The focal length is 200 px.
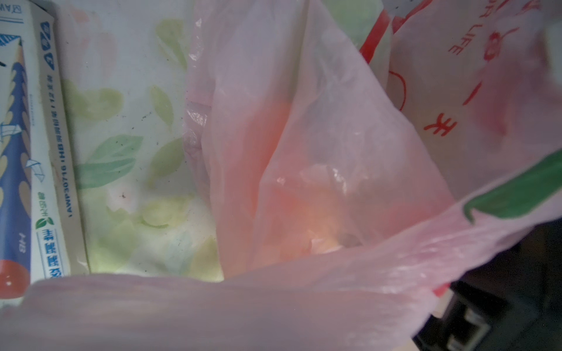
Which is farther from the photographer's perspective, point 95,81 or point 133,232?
point 133,232

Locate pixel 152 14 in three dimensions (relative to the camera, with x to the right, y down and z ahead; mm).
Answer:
(-78, -104, 126)

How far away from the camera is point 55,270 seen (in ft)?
0.404

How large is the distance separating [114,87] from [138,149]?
38 millimetres

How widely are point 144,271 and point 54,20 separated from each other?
0.158 m

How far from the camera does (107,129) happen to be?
130 millimetres

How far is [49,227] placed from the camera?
11.9 centimetres

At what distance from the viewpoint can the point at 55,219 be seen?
0.119 meters

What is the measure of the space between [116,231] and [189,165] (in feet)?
0.220

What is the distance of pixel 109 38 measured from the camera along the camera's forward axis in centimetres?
12.2

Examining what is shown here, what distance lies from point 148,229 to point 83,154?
0.200 feet

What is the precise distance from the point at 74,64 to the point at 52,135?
0.042 metres

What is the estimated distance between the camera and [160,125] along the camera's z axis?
0.455ft

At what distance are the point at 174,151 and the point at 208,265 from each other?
92mm

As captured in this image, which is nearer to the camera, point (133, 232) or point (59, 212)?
point (59, 212)

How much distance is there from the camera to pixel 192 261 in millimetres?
164

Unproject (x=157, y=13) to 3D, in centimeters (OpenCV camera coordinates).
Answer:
(-7.5, -10.5, 12.6)

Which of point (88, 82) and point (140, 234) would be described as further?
point (140, 234)

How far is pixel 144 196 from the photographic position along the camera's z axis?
14.4cm

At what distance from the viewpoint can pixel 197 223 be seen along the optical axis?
0.159 m

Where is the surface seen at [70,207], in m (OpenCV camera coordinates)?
(-0.131, 0.011, 0.125)
